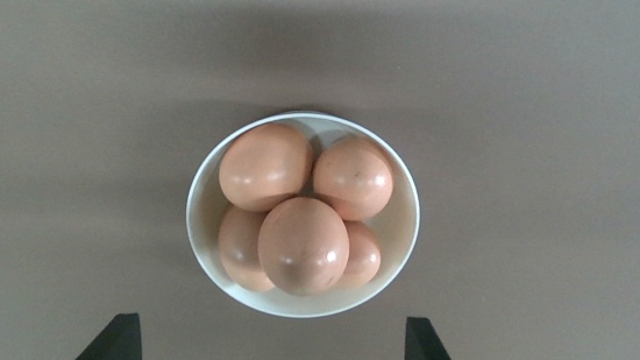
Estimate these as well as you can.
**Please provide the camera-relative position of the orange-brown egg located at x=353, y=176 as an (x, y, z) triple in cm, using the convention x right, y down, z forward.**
(2.2, 0.6, 22.1)

